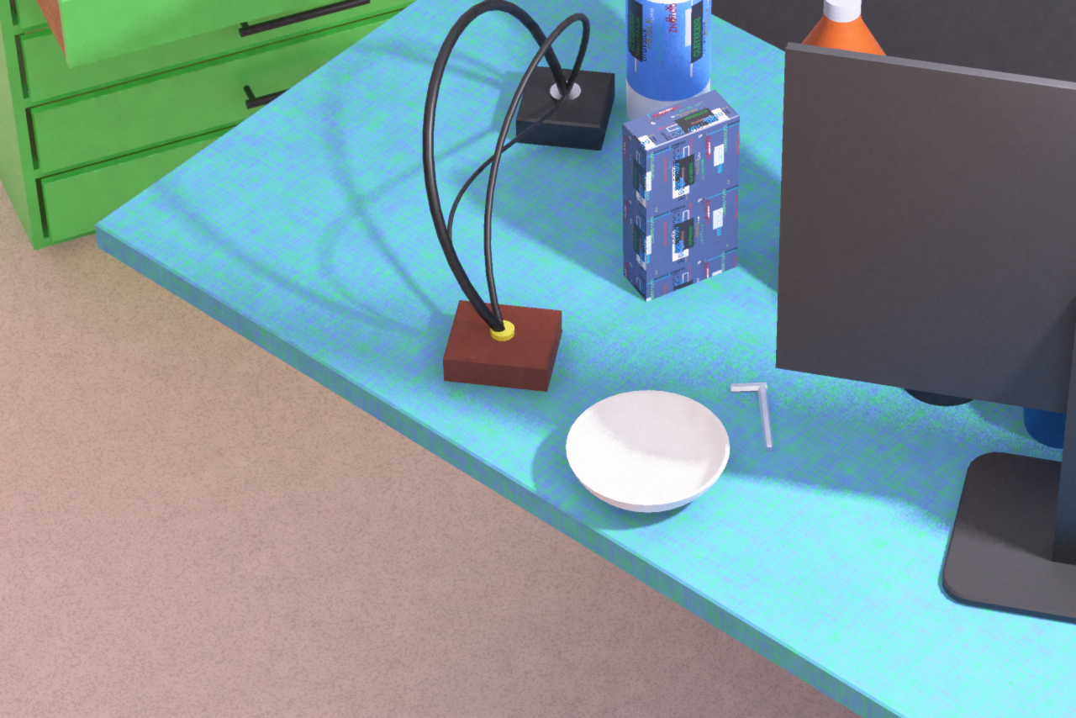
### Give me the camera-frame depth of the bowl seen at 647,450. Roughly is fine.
Around 3.2 m.

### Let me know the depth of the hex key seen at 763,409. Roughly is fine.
Around 3.2 m.

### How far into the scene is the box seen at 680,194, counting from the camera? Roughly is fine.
Around 3.2 m.

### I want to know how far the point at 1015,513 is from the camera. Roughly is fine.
Around 3.1 m.

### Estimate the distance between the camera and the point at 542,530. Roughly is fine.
Around 4.2 m.

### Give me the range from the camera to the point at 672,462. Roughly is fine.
Around 3.1 m.

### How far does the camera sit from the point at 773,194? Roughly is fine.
Around 3.4 m.

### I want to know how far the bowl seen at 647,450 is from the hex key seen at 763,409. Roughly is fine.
Around 0.1 m.

